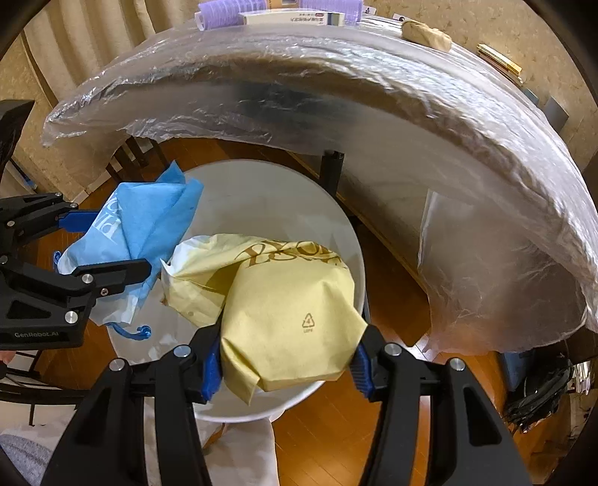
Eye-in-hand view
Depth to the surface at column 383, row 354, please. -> approx. 0.072m
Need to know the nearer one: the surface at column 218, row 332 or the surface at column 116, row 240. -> the surface at column 218, row 332
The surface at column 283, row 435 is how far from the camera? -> approx. 0.701m
